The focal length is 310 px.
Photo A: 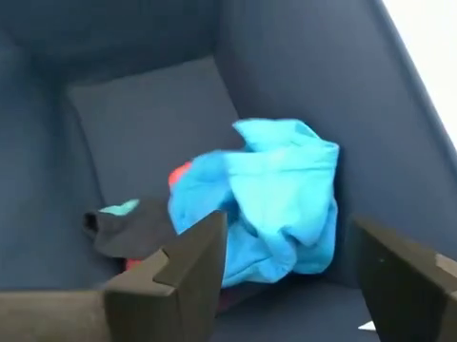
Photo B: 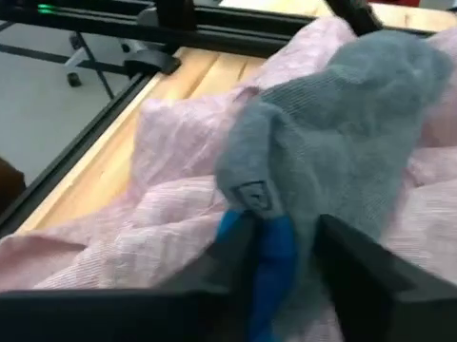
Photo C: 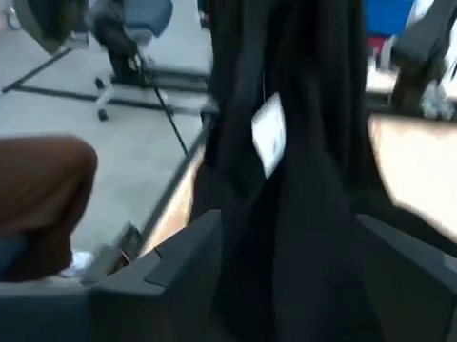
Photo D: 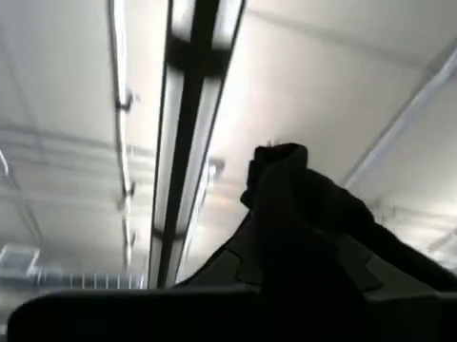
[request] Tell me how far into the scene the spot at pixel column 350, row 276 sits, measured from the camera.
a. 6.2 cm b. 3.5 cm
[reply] a
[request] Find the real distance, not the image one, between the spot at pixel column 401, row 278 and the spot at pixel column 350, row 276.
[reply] 1.0 cm
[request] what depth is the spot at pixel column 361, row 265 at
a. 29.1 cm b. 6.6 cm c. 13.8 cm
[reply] b
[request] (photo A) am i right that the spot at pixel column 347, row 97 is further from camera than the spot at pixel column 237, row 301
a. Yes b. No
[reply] b
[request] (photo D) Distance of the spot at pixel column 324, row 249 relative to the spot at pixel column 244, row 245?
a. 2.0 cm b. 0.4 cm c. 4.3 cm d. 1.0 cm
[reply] a
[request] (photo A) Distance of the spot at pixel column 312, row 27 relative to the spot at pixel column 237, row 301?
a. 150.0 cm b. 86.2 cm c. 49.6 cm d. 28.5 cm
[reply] d
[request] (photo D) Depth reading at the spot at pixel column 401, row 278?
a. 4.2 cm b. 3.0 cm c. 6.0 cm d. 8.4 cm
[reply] c
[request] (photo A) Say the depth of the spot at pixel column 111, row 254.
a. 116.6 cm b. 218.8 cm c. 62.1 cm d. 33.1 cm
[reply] d
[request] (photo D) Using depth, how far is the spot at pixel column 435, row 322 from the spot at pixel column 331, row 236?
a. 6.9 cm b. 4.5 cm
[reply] b
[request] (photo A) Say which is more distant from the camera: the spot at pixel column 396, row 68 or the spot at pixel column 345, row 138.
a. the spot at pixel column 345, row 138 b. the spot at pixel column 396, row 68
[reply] a
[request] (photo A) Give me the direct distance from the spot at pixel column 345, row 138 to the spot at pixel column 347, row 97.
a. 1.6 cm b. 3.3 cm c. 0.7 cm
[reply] b
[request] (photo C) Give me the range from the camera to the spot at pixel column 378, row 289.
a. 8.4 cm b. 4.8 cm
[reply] a
